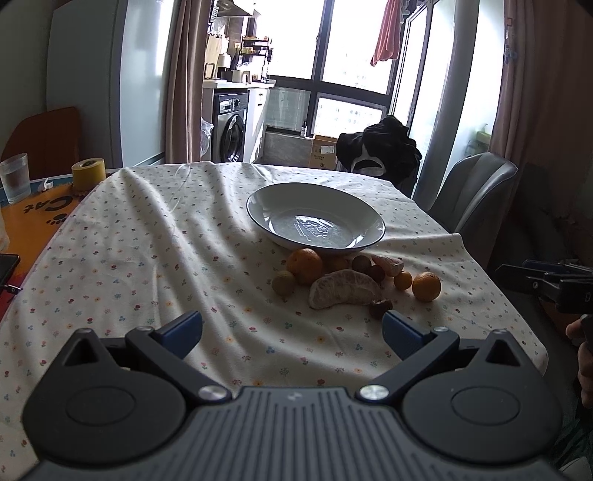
how wide the greenish round fruit is? Use a full sentence. Answer: Measured across, the greenish round fruit comes to 2.6 cm.
Check which of the white dark-rimmed plate and the peeled pomelo wedge is farther from the camera. Use a full sentence. Answer: In terms of distance to the camera, between the white dark-rimmed plate and the peeled pomelo wedge the larger belongs to the white dark-rimmed plate.
In terms of depth, which comes first from the camera: the kumquat or the yellow tape roll? Use a full sentence. Answer: From the camera's viewpoint, the closer of the kumquat and the yellow tape roll is the kumquat.
